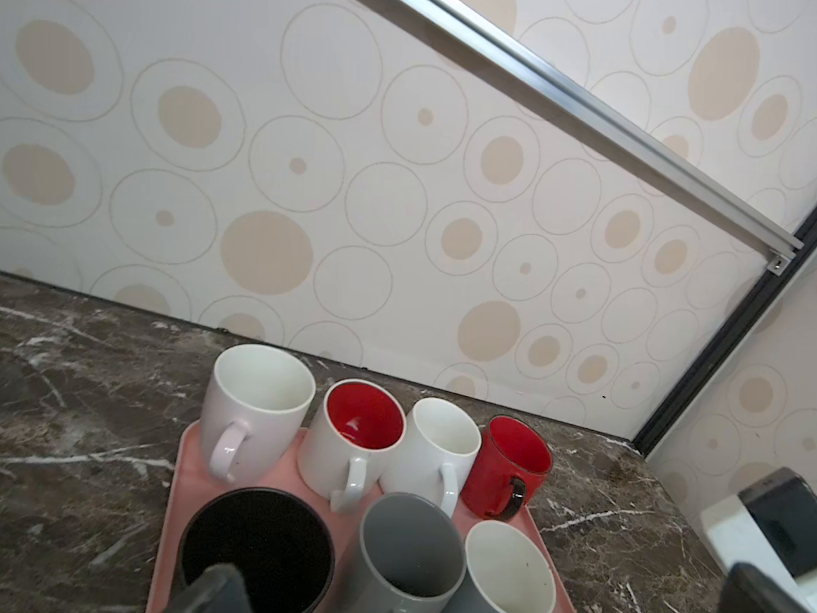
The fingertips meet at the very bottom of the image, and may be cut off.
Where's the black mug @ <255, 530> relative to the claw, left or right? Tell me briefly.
Confirmed: left.
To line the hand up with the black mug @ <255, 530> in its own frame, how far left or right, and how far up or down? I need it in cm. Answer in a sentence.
Move the gripper 14.8 cm to the left and 17.1 cm down.
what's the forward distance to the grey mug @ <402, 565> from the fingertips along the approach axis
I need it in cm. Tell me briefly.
About 19.1 cm along the axis.
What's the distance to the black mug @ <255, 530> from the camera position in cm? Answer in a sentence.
It's 32.1 cm away.
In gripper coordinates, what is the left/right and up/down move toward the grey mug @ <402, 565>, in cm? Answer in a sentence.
The alignment correction needed for the grey mug @ <402, 565> in the end effector's frame is 5.6 cm to the left and 23.3 cm down.
